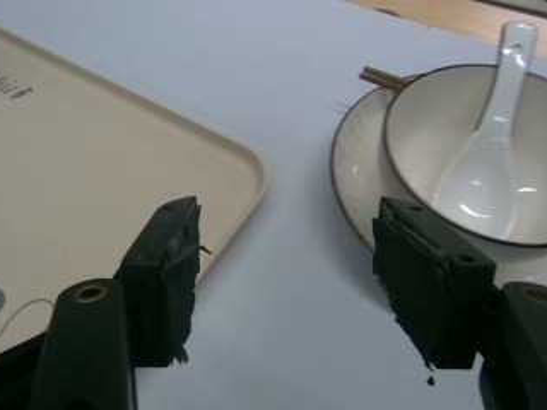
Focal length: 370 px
nearer item, pixel <464, 316> vs the plate near <351, 163> = pixel <464, 316>
lens-to-pixel <489, 224> distance (centimeters) = 21.3
pixel <286, 183> camera distance (centimeters) = 26.8
